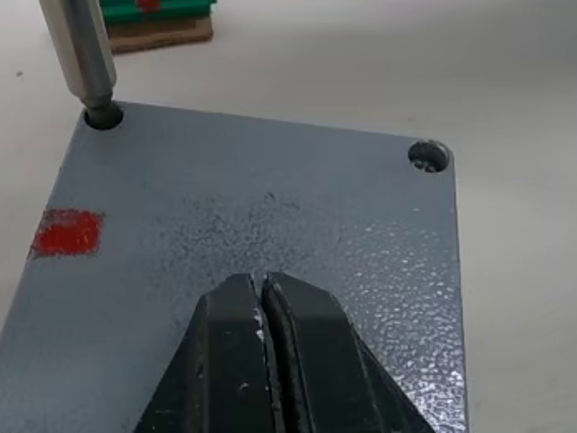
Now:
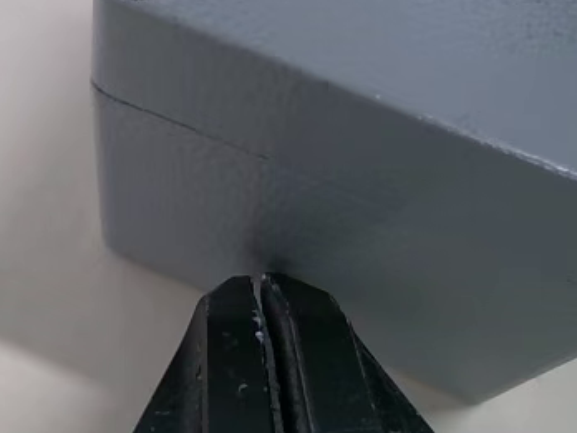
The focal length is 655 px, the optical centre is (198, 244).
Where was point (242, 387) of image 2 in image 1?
on the gripper
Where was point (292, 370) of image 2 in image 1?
on the gripper
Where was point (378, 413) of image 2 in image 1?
on the gripper
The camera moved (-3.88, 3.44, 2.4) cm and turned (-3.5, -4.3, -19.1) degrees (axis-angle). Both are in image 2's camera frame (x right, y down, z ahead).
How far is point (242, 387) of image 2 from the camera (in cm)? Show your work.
Same point in image 1: it moves with the camera, so can't triangulate
Depth ≈ 7.0 cm
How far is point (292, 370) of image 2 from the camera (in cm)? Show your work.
Same point in image 1: it moves with the camera, so can't triangulate
Depth ≈ 7.3 cm
